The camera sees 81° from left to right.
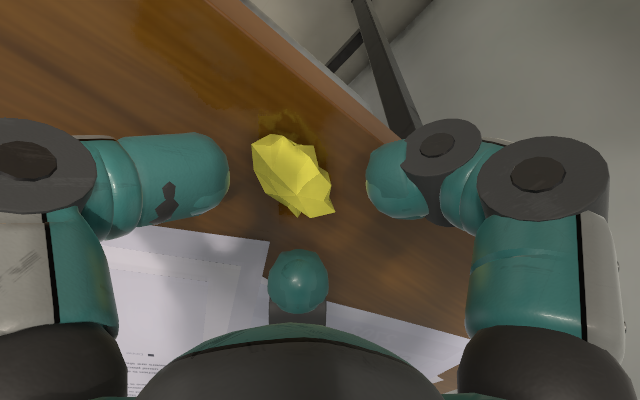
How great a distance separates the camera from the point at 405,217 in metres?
0.103

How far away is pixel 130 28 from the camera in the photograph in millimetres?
103

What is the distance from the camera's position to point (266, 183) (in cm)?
12.7

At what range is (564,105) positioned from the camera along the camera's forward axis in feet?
1.397

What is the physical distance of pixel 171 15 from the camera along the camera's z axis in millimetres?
101

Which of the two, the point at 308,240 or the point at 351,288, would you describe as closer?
the point at 308,240

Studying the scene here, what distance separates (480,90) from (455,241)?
1.474ft

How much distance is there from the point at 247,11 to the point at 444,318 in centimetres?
19.3

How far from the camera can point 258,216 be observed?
0.156 m

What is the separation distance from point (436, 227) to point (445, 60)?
1.885 ft

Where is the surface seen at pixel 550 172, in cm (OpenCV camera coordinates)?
(4.5, -0.5, 7.2)

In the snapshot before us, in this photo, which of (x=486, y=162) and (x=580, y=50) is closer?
(x=486, y=162)

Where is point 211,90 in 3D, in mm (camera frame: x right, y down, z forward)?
(-34, -34, 116)

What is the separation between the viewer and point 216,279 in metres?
0.183

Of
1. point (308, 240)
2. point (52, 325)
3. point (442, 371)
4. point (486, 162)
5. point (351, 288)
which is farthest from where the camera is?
point (442, 371)

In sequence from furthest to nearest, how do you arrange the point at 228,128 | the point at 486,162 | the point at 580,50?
the point at 580,50
the point at 228,128
the point at 486,162

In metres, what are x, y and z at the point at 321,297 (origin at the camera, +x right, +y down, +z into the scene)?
(0.001, 0.035, 0.135)

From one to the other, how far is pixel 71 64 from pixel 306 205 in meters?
0.082

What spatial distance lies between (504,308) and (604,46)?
504mm

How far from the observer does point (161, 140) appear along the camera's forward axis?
90 mm

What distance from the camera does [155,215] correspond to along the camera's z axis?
88mm

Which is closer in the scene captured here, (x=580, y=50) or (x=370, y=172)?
(x=370, y=172)

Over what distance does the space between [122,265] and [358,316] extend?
0.127 metres
